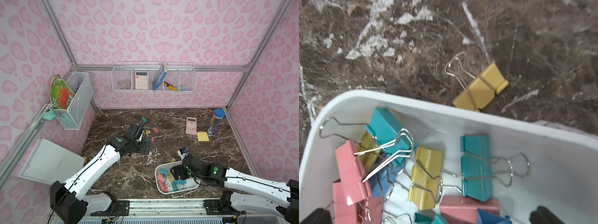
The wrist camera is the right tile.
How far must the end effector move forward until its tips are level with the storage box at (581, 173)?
Approximately 2.5 inches.
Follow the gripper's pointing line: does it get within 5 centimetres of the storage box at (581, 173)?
no
